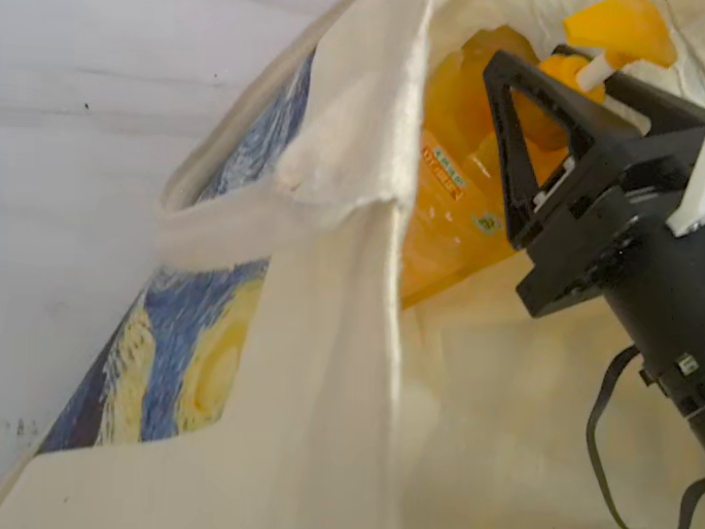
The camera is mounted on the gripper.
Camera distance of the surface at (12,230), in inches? ~14.6 in
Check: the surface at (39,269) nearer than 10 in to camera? no
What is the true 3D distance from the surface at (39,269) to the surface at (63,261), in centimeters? ~1.3 cm
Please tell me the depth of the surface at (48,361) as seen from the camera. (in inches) ~14.0 in
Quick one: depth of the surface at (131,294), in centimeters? ~39.4 cm
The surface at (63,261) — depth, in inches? ~14.9 in
